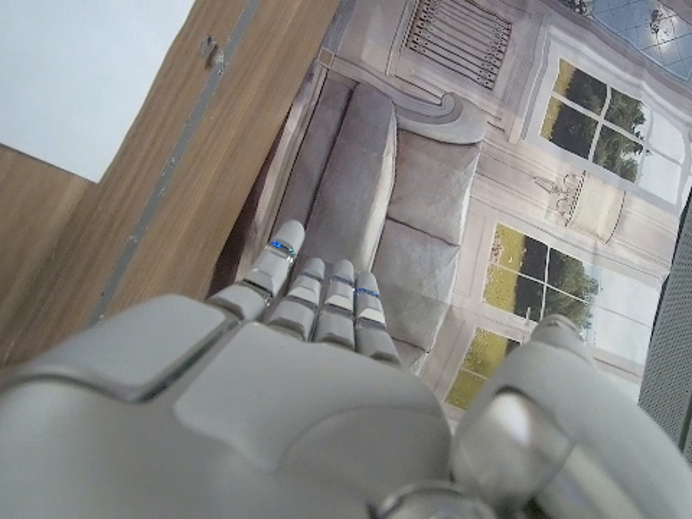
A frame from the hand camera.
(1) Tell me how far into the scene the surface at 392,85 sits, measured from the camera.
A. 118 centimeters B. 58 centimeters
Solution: B.
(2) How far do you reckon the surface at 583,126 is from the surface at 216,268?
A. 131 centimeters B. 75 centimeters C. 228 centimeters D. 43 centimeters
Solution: B.
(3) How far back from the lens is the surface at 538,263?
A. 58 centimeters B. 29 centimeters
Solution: A.
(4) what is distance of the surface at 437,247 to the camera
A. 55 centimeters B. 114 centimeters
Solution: A.
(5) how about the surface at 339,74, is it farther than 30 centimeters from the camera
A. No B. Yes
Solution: B.
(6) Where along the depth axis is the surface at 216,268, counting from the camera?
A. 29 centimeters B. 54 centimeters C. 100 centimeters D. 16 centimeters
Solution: B.
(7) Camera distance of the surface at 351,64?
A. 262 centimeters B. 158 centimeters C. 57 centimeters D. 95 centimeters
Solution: C.
